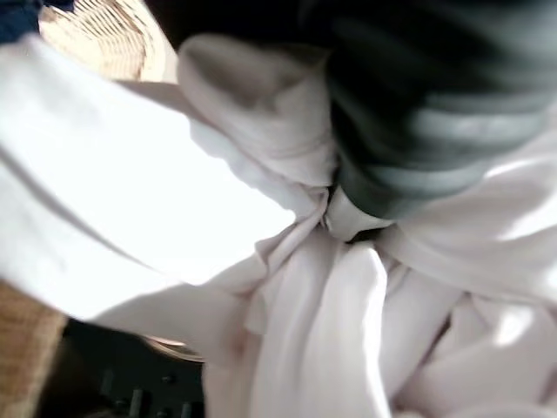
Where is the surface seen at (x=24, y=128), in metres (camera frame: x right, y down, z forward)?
(-0.080, -0.029, 0.081)

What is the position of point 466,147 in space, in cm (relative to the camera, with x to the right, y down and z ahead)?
(4.6, -2.0, 6.9)

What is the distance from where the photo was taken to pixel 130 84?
86mm

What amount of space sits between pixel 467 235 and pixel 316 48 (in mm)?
78

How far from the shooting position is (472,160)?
0.074 meters

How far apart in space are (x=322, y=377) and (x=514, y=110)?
9.3 centimetres

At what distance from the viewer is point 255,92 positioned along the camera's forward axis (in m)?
0.084

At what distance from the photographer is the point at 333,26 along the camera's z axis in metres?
0.064

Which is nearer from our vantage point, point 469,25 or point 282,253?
point 469,25

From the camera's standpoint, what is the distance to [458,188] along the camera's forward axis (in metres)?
0.083

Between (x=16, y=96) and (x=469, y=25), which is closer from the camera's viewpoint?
(x=469, y=25)

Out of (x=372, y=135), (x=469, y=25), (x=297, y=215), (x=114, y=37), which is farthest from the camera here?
(x=114, y=37)

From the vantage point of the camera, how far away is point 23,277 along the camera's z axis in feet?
0.291

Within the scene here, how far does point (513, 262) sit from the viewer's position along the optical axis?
92 mm

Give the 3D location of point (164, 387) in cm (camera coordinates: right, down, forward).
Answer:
(-12.8, 17.1, 28.4)

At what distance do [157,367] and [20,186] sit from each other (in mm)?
272

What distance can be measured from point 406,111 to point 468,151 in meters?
0.022

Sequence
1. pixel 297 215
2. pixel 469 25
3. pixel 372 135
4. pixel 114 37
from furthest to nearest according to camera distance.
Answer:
pixel 114 37 > pixel 297 215 > pixel 372 135 > pixel 469 25

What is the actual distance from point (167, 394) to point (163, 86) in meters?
0.306

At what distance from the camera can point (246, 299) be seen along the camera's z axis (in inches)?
4.24

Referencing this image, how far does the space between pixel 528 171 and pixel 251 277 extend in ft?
0.332

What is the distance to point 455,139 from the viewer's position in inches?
2.64

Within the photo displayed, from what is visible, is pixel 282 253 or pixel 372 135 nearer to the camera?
pixel 372 135
